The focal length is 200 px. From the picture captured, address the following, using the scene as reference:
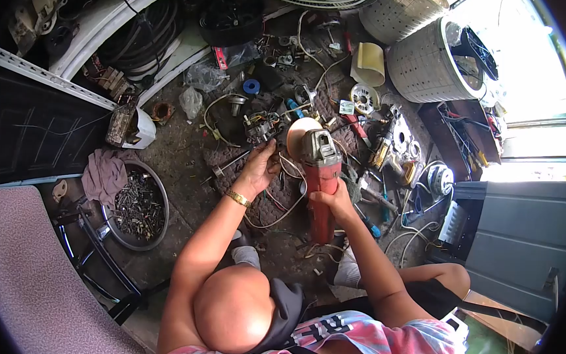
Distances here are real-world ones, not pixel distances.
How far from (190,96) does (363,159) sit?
2.059 feet

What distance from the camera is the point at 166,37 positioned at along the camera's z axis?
0.411m

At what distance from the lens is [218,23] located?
45.7cm

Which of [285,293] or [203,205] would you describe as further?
[203,205]

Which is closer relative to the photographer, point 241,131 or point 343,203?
point 343,203

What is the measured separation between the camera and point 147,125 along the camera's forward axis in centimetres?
51.4

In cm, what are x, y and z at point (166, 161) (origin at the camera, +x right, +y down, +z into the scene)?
(-39.4, -5.3, 60.4)

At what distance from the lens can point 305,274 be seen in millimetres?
678

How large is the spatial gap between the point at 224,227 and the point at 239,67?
1.735 feet

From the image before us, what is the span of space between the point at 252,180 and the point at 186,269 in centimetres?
21.9

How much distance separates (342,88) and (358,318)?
2.274 feet

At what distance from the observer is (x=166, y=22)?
1.236 feet

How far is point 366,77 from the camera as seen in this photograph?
0.652m

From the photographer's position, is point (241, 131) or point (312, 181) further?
point (241, 131)

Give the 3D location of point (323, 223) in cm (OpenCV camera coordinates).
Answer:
(9.0, 10.3, 43.4)

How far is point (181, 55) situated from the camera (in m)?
0.519

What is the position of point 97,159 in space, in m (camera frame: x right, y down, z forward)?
(-0.624, -0.056, 0.463)

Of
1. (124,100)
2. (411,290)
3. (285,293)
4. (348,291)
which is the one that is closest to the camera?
(285,293)

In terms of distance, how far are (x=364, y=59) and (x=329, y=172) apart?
464mm

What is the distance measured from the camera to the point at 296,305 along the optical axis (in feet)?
0.880

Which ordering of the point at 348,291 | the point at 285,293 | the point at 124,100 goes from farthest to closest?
the point at 348,291 → the point at 124,100 → the point at 285,293

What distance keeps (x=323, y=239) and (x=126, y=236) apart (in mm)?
656

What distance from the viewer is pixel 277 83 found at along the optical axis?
58.9 centimetres
